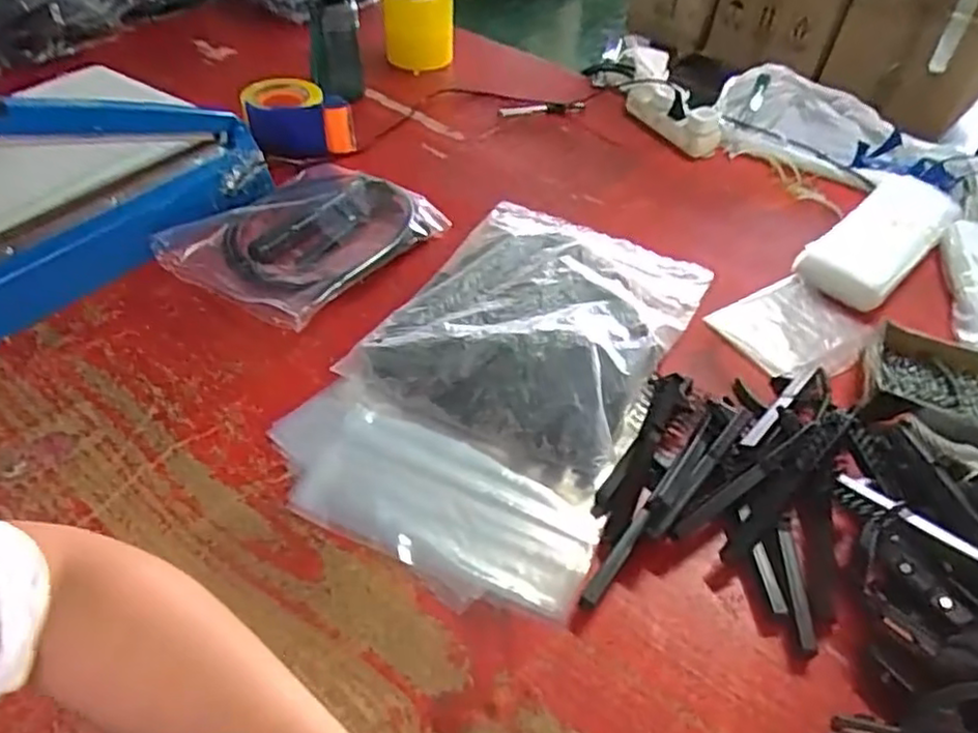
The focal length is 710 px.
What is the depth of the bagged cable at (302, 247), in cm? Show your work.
Edge pixels: (151, 247), (451, 224)
Real size ≈ 36.0 cm
Apparent size = √((451 − 151)² + (247 − 224)²) = 301 px
Depth = focal length × real size ÷ apparent size = 710 × 36.0 ÷ 301 = 84.9 cm
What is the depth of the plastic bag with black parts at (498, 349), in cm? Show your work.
Edge pixels: (377, 325), (621, 453)
Real size ≈ 30.0 cm
Apparent size = √((621 − 377)² + (453 − 325)²) = 276 px
Depth = focal length × real size ÷ apparent size = 710 × 30.0 ÷ 276 = 77.2 cm
